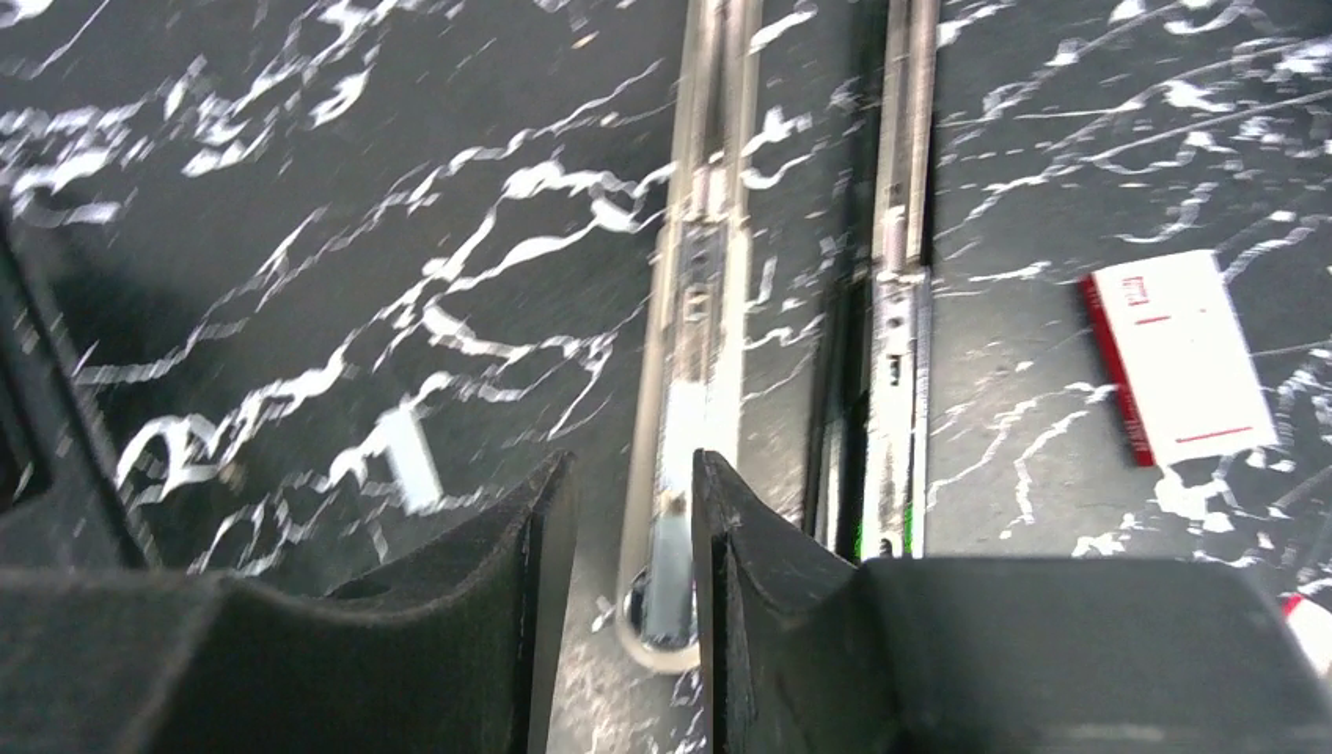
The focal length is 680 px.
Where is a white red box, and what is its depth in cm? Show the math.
Pixel: (1181, 354)
Edge pixels: (1143, 259), (1209, 456)
Apparent size = sqrt((1209 - 1143)^2 + (456 - 259)^2) = 208 px
True size ≈ 6.8 cm
Distance from the camera = focal length * true size / apparent size = 680 * 6.8 / 208 = 22.2 cm
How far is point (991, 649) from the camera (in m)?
0.031
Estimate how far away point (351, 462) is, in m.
0.241
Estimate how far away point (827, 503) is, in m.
0.224
